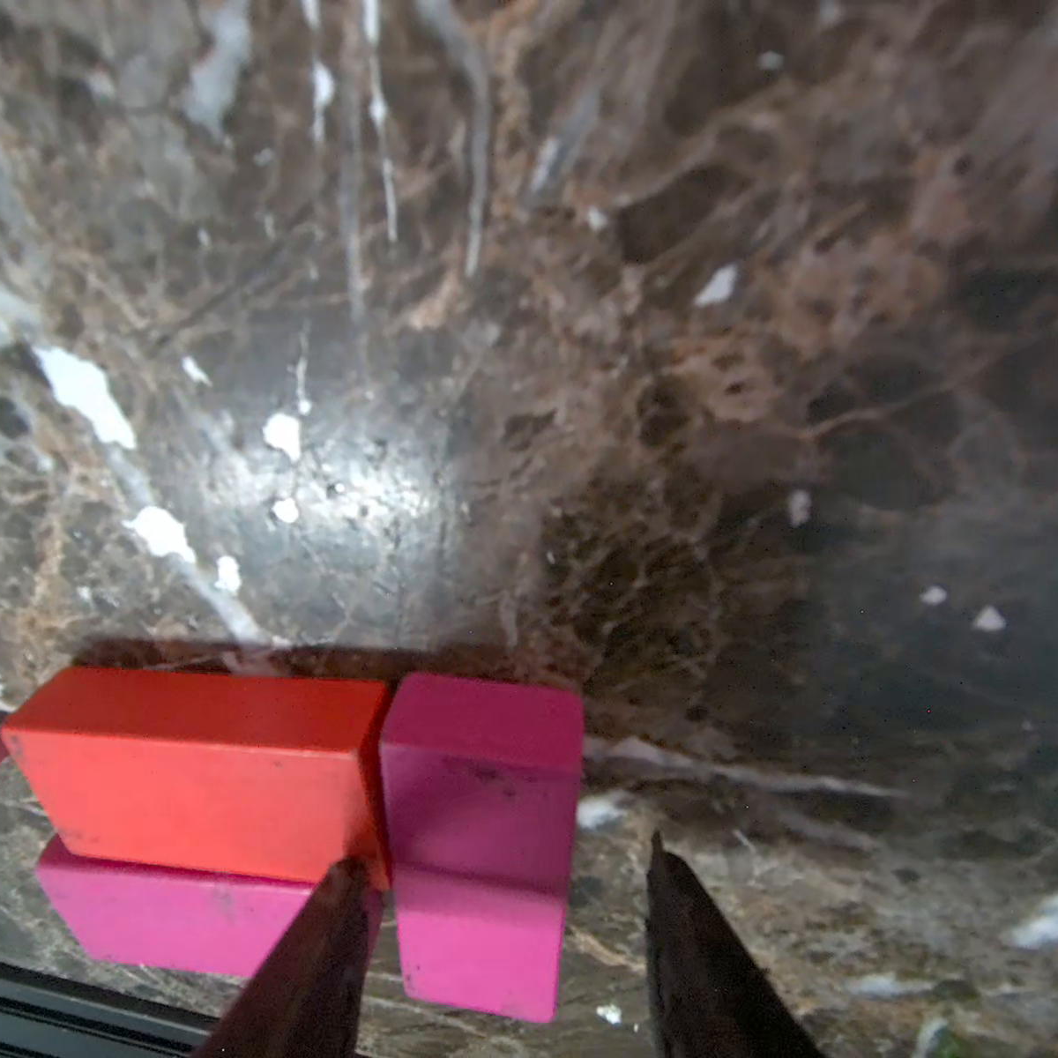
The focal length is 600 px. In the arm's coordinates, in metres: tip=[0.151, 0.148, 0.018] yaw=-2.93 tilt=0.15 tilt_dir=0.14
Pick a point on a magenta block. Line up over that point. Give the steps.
Magenta block: at (477, 805)
Where the gripper would land: (506, 882)
Gap right in the picture ≈ -0.003 m
Gap up in the picture ≈ 0.019 m
Picture right, in the arm's axes = (cos(yaw), sin(yaw)) = (cos(-2.93), sin(-2.93)) = (-0.978, -0.210)
Picture up, in the arm's axes = (-sin(yaw), cos(yaw)) = (0.210, -0.978)
Move = gap right · picture right + gap up · picture up = -0.003 · (-0.978, -0.210) + 0.019 · (0.210, -0.978) = (0.007, -0.018) m
Goal = tip + move = (0.151, 0.148) + (0.007, -0.018) = (0.158, 0.130) m
Length of the move = √(0.007² + (-0.018)²) = 0.019 m
Already lined up (within 0.02 m)? 0.019 < 0.02, so yes
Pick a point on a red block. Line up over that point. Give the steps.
Red block: at (204, 770)
Where the gripper would land: (506, 882)
Gap right in the picture ≈ -0.045 m
Gap up in the picture ≈ 0.019 m
Picture right, in the arm's axes = (cos(yaw), sin(yaw)) = (cos(-2.93), sin(-2.93)) = (-0.978, -0.210)
Picture up, in the arm's axes = (-sin(yaw), cos(yaw)) = (0.210, -0.978)
Move = gap right · picture right + gap up · picture up = -0.045 · (-0.978, -0.210) + 0.019 · (0.210, -0.978) = (0.048, -0.009) m
Goal = tip + move = (0.151, 0.148) + (0.048, -0.009) = (0.199, 0.139) m
Length of the move = √(0.048² + (-0.009)²) = 0.049 m
Already lined up (within 0.02 m)? 0.049 ≥ 0.02, so no
